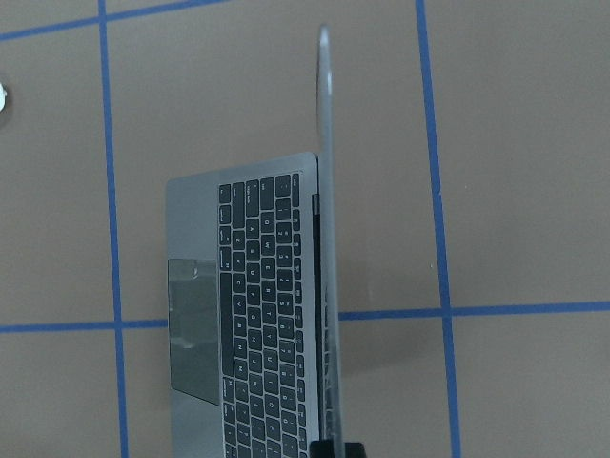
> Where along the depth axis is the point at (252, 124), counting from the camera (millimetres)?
Along the camera's viewing axis, the point at (252, 124) is 523mm out.
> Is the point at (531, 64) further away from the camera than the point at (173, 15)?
No.
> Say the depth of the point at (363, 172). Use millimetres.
The z-distance from the camera to the point at (363, 172) is 495mm.
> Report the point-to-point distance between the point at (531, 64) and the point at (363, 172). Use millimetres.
As the crow flies, the point at (531, 64) to the point at (363, 172) is 211mm.
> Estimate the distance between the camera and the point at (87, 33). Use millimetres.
As far as I can tell, the point at (87, 33) is 559mm from the camera.
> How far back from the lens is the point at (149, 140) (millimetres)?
The estimated depth of the point at (149, 140) from the camera is 544mm.
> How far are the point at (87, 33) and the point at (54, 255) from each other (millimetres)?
Measured point to point, the point at (87, 33) and the point at (54, 255) are 284mm apart.
